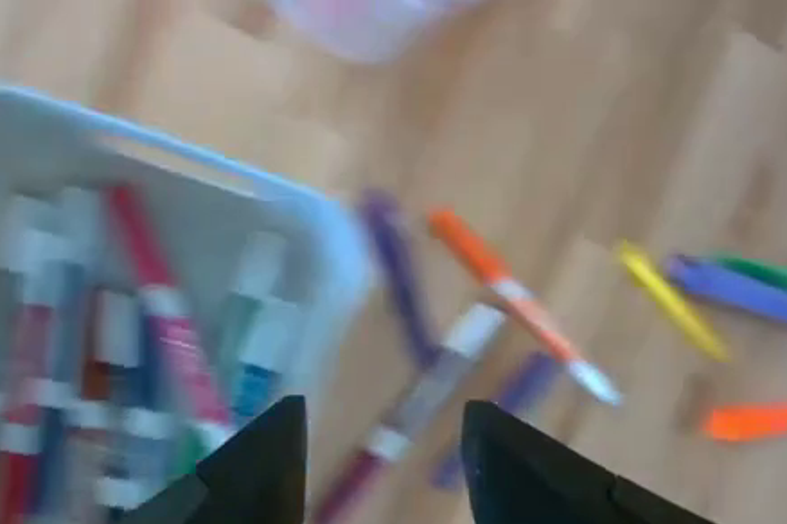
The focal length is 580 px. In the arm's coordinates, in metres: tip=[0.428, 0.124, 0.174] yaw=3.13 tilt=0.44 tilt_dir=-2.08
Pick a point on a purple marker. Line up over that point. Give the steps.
Purple marker: pixel (708, 280)
Going straight down, the gripper lands at: (292, 385)
Error right in the picture ≈ 0.224 m
Error up in the picture ≈ 0.052 m
Picture right, in the arm's axes = (cos(yaw), sin(yaw)) = (cos(3.13), sin(3.13)) = (-1.000, 0.012)
Picture up, in the arm's axes = (-sin(yaw), cos(yaw)) = (-0.012, -1.000)
Move = error right × picture right + error up × picture up = 0.224 × (-1.000, 0.012) + 0.052 × (-0.012, -1.000) = (-0.225, -0.049) m
Target = tip + move = (0.428, 0.124) + (-0.225, -0.049) = (0.203, 0.075) m
Distance to move = √((-0.225)² + (-0.049)²) = 0.230 m
Lined up to begin with (within 0.02 m)? 0.230 ≥ 0.02, so no
